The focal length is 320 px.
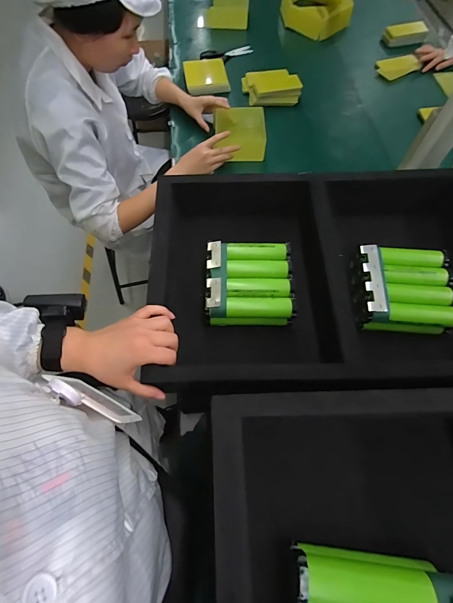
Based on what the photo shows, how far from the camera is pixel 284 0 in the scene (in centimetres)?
126.7

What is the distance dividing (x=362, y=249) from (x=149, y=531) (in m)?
0.490

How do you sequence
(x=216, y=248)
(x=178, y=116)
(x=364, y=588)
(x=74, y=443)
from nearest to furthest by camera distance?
(x=74, y=443) → (x=364, y=588) → (x=216, y=248) → (x=178, y=116)

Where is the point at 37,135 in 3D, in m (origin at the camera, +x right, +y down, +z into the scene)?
(-0.441, -0.386, 0.712)

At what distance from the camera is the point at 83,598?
0.193 meters

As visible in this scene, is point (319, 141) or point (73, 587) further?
point (319, 141)

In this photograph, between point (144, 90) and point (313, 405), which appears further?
point (144, 90)

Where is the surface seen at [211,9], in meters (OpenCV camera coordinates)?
(-0.059, -1.158, 1.214)

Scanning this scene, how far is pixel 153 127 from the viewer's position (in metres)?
1.950

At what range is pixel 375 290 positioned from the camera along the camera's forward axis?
0.502 m

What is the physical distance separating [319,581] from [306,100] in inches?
46.82

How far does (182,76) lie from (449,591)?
137.3cm

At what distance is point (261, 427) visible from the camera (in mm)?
415

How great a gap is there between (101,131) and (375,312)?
2.400 ft

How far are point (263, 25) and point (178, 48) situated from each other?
36.4 centimetres

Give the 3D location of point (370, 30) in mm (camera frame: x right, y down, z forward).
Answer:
(580, -1092, 1253)

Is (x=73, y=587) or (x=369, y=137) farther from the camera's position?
(x=369, y=137)

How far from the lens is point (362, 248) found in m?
0.537

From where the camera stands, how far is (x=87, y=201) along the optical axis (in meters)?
0.755

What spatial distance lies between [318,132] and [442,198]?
596 mm

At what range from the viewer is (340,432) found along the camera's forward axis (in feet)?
1.293

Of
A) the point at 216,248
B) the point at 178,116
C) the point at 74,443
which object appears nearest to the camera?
the point at 74,443

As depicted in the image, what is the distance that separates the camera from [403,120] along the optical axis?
102.4cm
